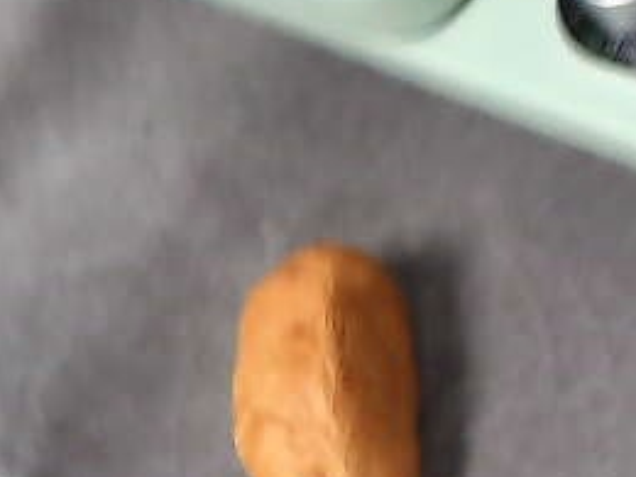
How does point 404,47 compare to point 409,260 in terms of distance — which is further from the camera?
point 409,260

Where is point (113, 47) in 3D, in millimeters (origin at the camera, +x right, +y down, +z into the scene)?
(-90, -84, 500)

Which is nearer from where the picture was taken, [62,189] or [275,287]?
[275,287]

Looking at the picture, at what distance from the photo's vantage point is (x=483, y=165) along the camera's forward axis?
37.8 centimetres

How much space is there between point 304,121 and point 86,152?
0.11 meters

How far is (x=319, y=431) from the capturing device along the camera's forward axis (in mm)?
323

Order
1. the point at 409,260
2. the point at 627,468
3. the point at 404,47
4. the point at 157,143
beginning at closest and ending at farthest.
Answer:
1. the point at 627,468
2. the point at 404,47
3. the point at 409,260
4. the point at 157,143

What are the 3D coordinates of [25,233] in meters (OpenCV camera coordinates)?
(-0.127, -0.002, 0.488)

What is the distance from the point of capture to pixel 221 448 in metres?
0.40

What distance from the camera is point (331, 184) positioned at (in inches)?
16.11

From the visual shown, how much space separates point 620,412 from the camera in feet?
1.06

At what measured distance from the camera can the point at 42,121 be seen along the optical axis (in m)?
0.51

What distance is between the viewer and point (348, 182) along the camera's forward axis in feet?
1.33

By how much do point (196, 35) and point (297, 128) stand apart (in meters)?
0.08

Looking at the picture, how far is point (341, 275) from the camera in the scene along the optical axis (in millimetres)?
343

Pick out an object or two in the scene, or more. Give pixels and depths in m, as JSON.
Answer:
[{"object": "potato", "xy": [331, 392], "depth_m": 0.324}]

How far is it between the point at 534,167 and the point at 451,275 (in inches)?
1.78

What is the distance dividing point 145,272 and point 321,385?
0.14 meters
